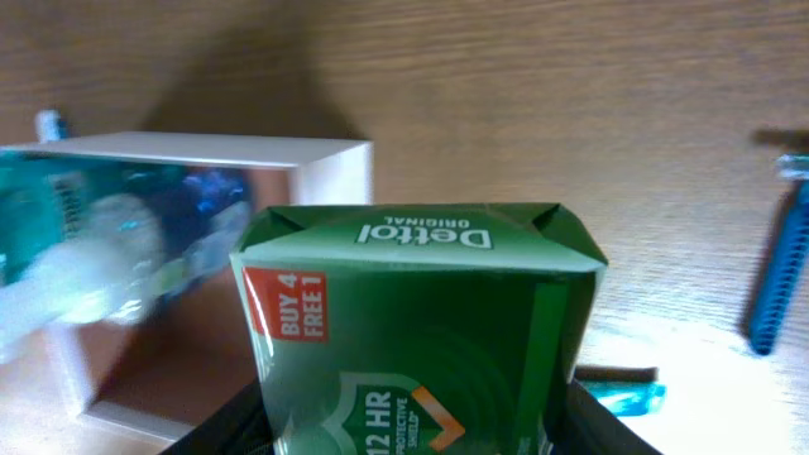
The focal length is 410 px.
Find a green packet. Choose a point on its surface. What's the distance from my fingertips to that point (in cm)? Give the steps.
Where the fingertips would meet: pixel (399, 376), depth: about 9.5 cm
Green packet: pixel (417, 302), depth: about 5.9 cm
Forward = object depth - fingertip depth = 5.9 - 9.5 = -3.6 cm
Right of the fingertips: about 0.3 cm
Down from the fingertips: about -2.4 cm
Straight-line distance = sqrt(forward^2 + right^2 + down^2) = sqrt((-3.6)^2 + 0.3^2 + (-2.4)^2) = 4.3 cm
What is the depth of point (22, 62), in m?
0.319
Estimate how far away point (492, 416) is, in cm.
6.6
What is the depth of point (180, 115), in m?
0.296
